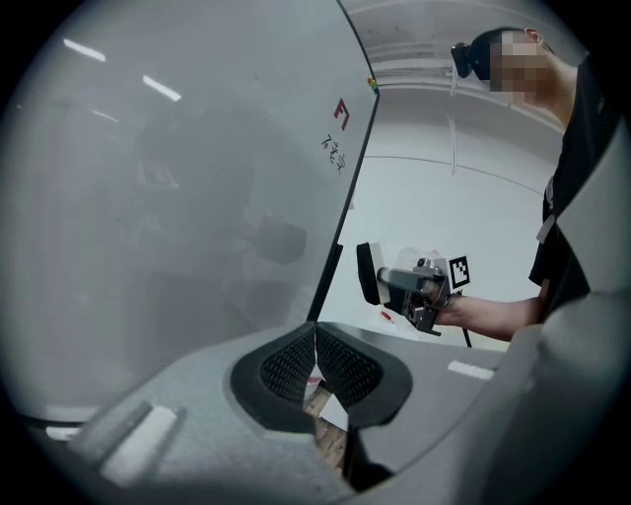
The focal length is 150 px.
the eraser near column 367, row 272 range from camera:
25.7 centimetres.
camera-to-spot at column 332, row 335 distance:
8.3 centimetres.
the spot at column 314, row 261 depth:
30.4 centimetres.
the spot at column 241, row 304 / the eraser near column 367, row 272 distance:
20.9 centimetres.
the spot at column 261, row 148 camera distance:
14.2 centimetres.
